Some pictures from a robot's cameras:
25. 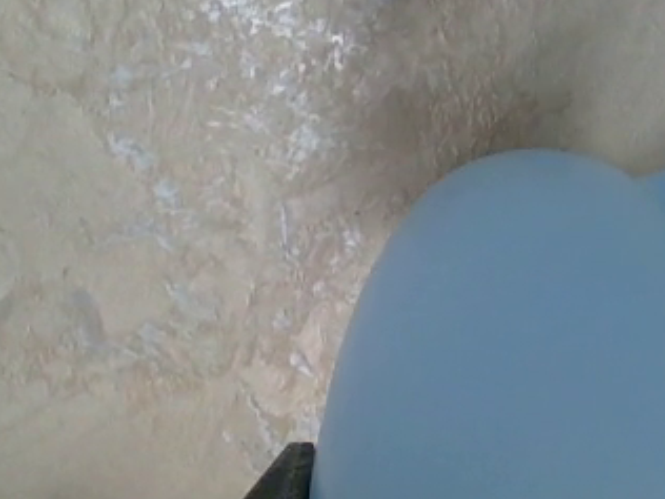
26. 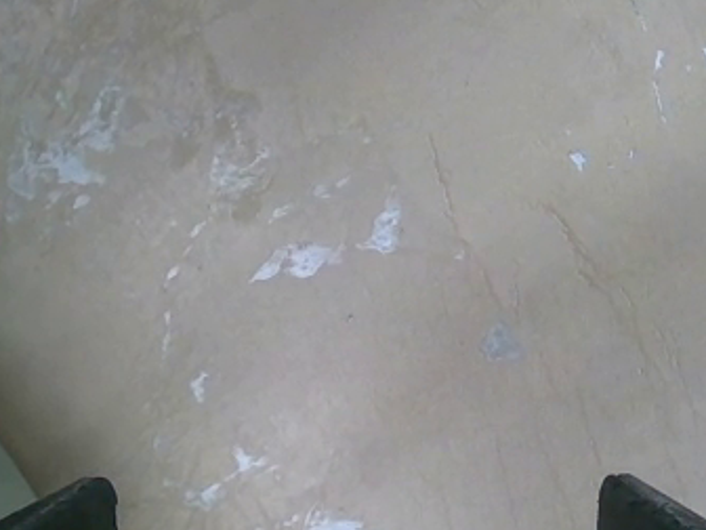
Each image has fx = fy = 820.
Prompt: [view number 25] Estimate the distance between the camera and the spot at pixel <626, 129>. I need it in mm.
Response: roughly 178mm

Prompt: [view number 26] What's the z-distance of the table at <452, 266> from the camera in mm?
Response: roughly 356mm

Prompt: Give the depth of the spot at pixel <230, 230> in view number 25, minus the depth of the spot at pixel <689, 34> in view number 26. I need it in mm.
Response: -147mm

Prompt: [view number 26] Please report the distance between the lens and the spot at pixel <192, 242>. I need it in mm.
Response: roughly 371mm

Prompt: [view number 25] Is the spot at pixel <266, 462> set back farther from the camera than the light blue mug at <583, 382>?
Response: yes

